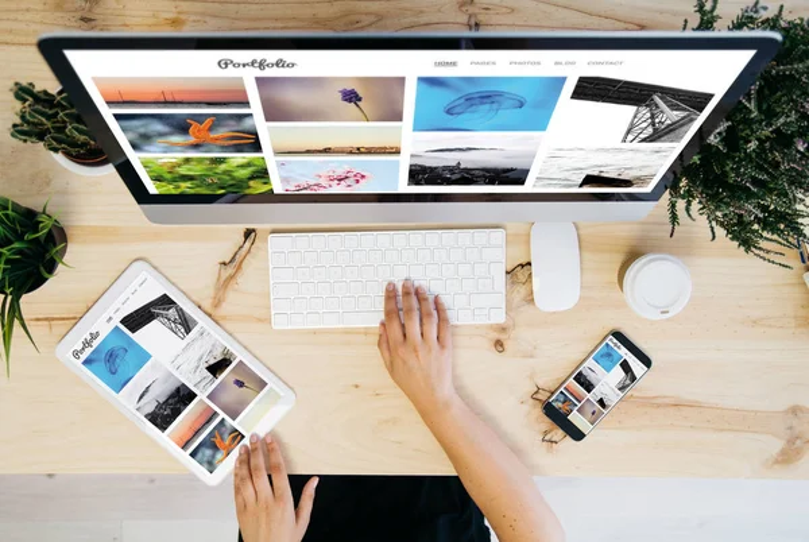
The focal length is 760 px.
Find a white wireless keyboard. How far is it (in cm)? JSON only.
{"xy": [378, 262], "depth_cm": 86.4}
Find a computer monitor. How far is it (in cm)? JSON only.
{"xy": [406, 119], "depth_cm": 65.5}
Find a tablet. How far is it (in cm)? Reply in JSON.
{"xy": [173, 371], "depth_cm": 86.0}
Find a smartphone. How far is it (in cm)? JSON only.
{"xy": [596, 386], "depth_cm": 87.7}
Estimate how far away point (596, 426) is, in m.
0.882
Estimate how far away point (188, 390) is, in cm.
86.4
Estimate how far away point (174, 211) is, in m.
0.771
